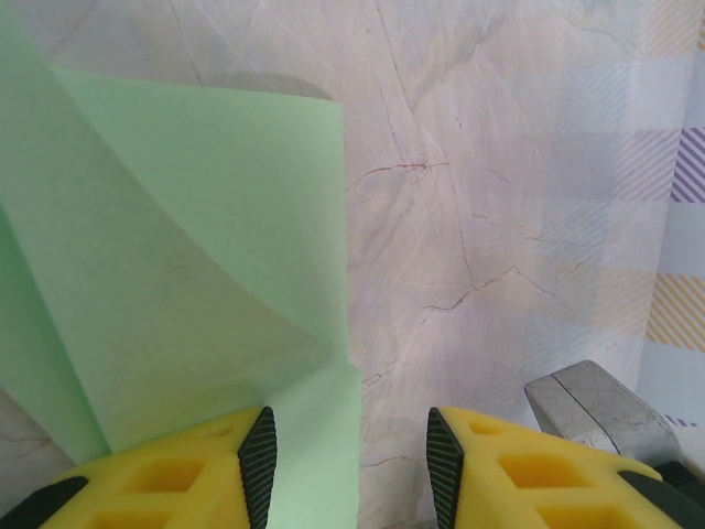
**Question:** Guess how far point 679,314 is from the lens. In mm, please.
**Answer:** 517

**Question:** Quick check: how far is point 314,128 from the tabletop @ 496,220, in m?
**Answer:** 0.099

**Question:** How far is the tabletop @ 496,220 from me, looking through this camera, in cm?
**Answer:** 16.8

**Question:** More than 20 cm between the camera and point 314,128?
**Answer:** No.

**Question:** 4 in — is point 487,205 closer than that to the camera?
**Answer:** No.

